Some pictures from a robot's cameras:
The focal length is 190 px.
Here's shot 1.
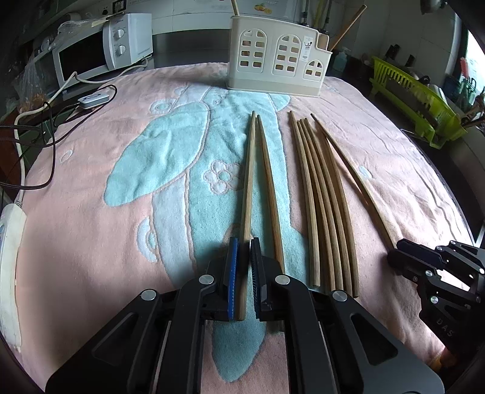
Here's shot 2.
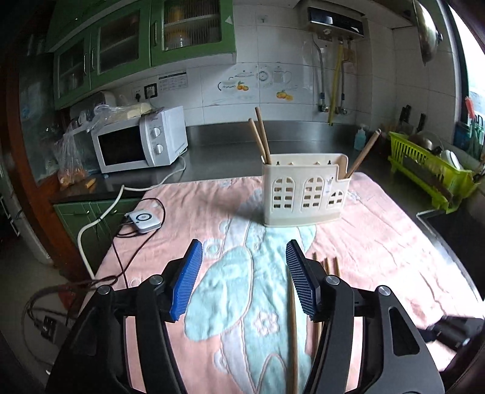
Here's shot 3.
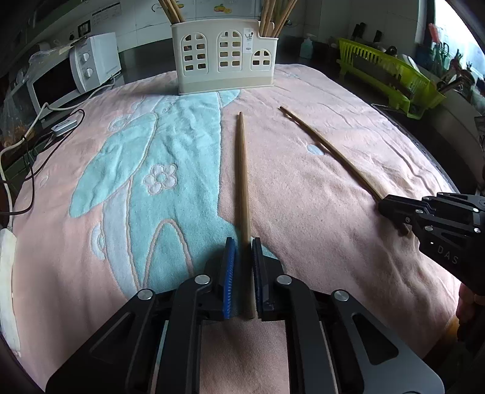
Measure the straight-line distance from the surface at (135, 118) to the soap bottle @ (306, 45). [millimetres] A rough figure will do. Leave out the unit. 1013
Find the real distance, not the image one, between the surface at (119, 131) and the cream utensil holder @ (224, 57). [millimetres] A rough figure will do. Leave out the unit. 217
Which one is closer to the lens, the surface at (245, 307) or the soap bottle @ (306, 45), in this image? surface at (245, 307)
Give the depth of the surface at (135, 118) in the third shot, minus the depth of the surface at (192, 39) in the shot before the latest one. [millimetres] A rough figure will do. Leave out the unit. -385
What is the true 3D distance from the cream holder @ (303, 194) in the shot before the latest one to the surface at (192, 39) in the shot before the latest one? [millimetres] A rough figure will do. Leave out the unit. 879
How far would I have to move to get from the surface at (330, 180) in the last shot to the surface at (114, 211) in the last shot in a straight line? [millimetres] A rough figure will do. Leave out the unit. 210
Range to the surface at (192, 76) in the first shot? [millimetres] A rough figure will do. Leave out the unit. 347
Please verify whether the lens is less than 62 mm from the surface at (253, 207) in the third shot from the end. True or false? false
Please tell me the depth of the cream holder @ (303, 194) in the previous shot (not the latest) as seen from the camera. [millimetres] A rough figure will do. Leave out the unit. 362
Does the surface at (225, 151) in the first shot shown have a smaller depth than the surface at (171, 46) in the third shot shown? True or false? true
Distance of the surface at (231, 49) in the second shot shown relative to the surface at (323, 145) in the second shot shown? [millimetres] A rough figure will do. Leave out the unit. 734
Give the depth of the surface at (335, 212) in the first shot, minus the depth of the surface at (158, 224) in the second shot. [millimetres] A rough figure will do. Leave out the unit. -253
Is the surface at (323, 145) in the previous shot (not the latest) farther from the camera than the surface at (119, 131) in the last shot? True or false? true
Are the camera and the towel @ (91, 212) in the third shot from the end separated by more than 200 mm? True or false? false
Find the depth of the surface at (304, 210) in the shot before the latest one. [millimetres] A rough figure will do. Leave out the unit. 384
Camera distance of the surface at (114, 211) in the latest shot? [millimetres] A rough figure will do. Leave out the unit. 143
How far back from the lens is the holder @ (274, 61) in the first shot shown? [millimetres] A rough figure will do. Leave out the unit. 260
